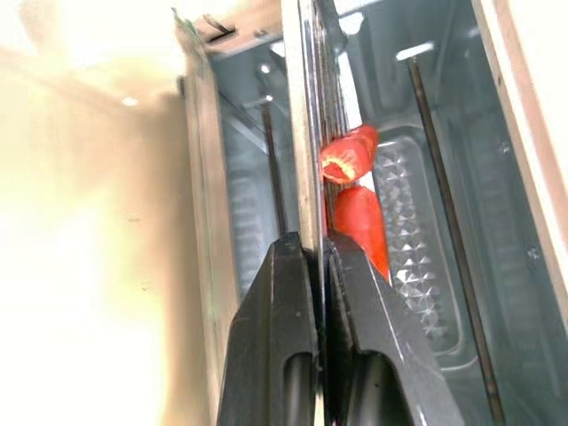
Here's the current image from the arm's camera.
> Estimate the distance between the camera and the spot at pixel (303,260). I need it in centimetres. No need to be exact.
It's about 7 centimeters away.
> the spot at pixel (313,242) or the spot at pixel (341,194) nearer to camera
The spot at pixel (313,242) is the nearer one.
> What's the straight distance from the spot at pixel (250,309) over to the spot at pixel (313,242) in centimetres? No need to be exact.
Just about 2 centimeters.
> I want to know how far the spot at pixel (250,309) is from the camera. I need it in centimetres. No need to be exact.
That's 6 centimeters.
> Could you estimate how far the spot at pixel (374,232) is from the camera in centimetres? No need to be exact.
Estimated at 13 centimeters.
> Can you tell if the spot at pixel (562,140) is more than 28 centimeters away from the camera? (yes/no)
no
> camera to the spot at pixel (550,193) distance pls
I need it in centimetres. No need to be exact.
I'd estimate 13 centimeters.
